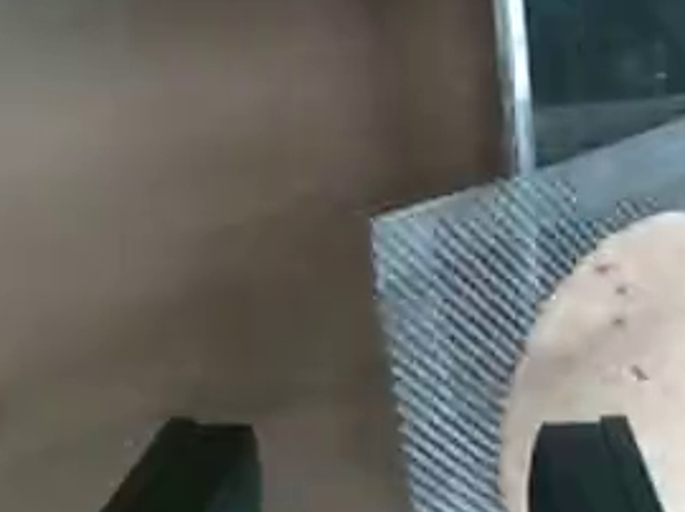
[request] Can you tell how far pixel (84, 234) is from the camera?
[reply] 0.199 m.
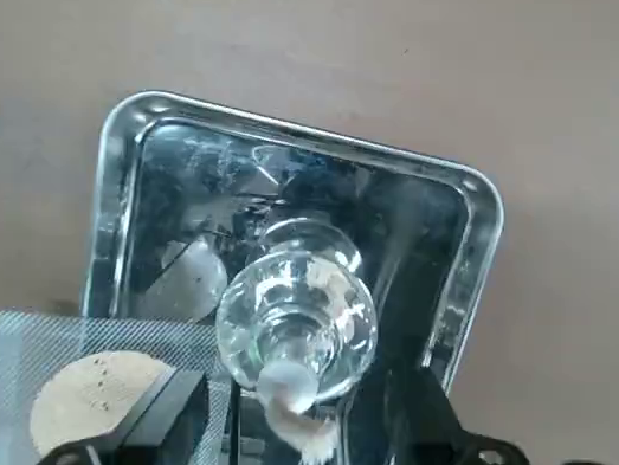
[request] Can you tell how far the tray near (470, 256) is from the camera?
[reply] 0.247 m.
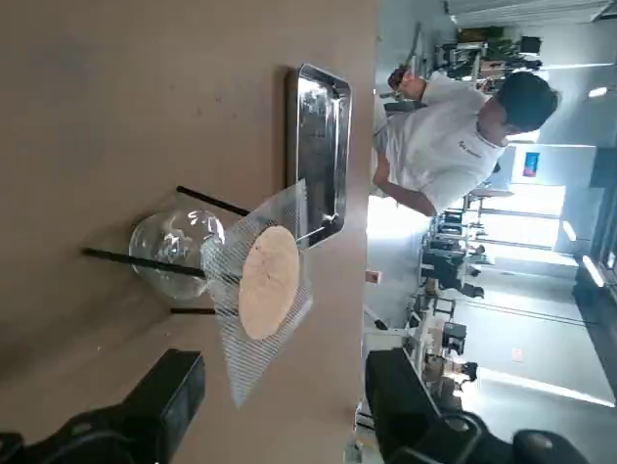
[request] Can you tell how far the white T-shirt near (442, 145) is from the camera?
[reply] 1.529 m.
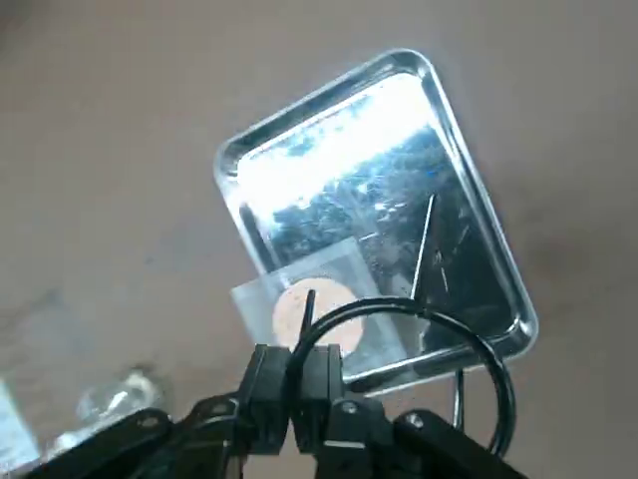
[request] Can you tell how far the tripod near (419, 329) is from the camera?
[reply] 0.346 m.
